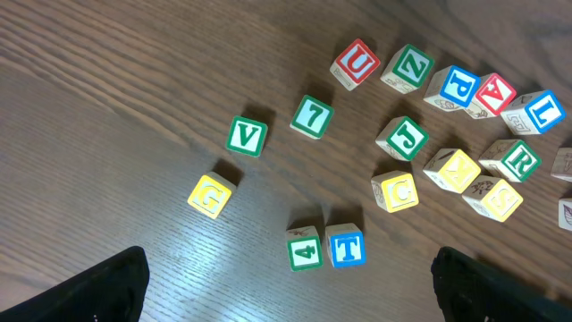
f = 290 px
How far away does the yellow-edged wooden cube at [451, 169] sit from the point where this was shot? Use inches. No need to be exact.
10

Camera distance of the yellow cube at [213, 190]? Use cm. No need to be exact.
26

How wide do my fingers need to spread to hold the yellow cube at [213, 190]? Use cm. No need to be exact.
3

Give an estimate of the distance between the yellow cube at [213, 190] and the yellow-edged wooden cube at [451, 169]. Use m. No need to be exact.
0.22

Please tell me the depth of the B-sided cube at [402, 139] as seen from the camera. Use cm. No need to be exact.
26

